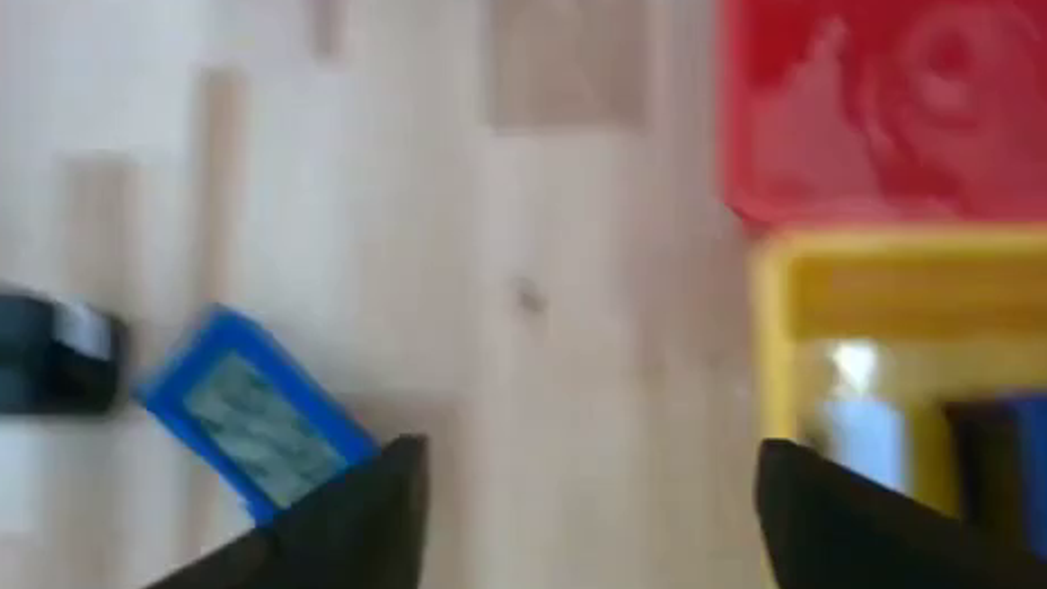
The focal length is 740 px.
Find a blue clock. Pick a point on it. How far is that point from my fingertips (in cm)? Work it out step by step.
Where the fingertips would meet: at (600, 468), depth ≈ 10.9 cm
Blue clock: at (233, 396), depth ≈ 19.4 cm
Forward = object depth - fingertip depth = 19.4 - 10.9 = 8.5 cm
Right of the fingertips ≈ -8.9 cm
Down from the fingertips ≈ -0.5 cm
Total distance = sqrt(forward^2 + right^2 + down^2) = sqrt(8.5^2 + (-8.9)^2 + (-0.5)^2) = 12.3 cm
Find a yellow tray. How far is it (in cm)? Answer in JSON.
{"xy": [984, 312], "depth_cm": 17.3}
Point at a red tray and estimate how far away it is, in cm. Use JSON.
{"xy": [984, 75], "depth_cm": 19.5}
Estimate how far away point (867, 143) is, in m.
0.196
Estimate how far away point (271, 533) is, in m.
0.074
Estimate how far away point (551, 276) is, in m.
0.202
